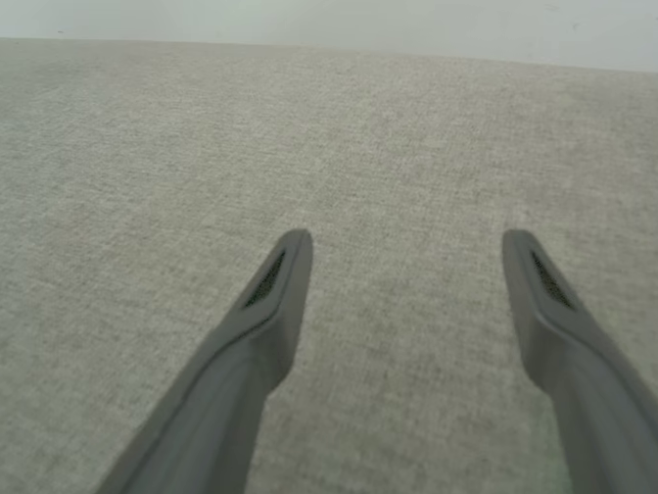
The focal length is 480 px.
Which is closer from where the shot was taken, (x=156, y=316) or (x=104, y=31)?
(x=156, y=316)

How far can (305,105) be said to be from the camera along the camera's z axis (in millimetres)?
217

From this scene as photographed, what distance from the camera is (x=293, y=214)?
5.98 inches

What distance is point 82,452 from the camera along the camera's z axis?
0.341 feet

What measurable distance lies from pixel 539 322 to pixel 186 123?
18.0cm

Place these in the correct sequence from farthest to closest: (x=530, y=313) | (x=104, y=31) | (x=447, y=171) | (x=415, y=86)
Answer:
(x=104, y=31) > (x=415, y=86) > (x=447, y=171) > (x=530, y=313)

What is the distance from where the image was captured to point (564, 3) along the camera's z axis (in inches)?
14.77

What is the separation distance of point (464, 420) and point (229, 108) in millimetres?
177

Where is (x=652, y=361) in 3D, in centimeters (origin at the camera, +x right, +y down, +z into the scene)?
(6.9, 2.5, 9.4)

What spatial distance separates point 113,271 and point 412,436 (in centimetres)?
9.7

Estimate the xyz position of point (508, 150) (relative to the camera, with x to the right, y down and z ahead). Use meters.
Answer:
(0.065, -0.035, 0.165)

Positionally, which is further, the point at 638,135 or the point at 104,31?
the point at 104,31

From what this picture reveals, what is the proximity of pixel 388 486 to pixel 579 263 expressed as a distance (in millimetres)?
74

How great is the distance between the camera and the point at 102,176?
0.612 feet

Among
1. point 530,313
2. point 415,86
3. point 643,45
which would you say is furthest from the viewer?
point 643,45

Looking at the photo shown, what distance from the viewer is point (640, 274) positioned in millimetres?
112

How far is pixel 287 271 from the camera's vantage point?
3.66 inches

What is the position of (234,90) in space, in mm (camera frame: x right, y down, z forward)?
(-46, -78, 242)

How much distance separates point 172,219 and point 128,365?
2.16 inches

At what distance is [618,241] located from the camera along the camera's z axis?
4.81 inches

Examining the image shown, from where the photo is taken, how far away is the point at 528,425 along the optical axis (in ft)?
0.29

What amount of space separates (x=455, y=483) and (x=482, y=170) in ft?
0.34

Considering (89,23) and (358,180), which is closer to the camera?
(358,180)
